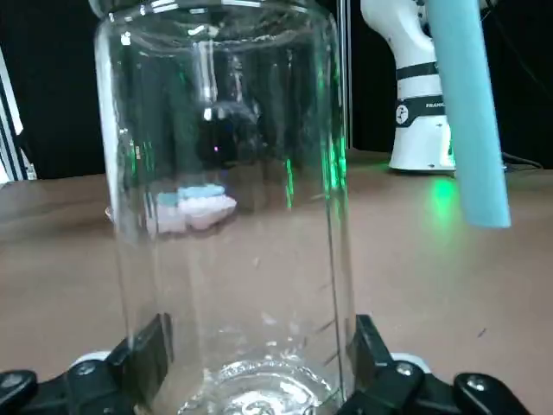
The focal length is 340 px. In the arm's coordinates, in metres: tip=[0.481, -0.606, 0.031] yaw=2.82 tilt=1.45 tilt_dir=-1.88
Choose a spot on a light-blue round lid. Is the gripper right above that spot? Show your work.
Light-blue round lid: at (463, 113)
Spot straight below the gripper: (267, 381)
Offset right in the image: about 0.078 m
Offset up in the image: about -0.022 m (as if seen from straight overhead; perspective puts the point's pixel above the landing spot)
Image right, in the arm's axes = (cos(yaw), sin(yaw)) = (cos(2.82), sin(2.82)) = (-0.949, 0.316)
Image up, in the arm's axes = (-sin(yaw), cos(yaw)) = (-0.316, -0.949)
Move = offset right * image right + offset up * image up = 0.078 * (-0.949, 0.316) + (-0.022) * (-0.316, -0.949) = (-0.067, 0.046) m
Goal = tip + move = (0.481, -0.606) + (-0.067, 0.046) = (0.414, -0.560) m
Distance to move = sqrt((-0.067)^2 + 0.046^2) = 0.081 m
Lined up (within 0.02 m)? 0.081 >= 0.02, so no
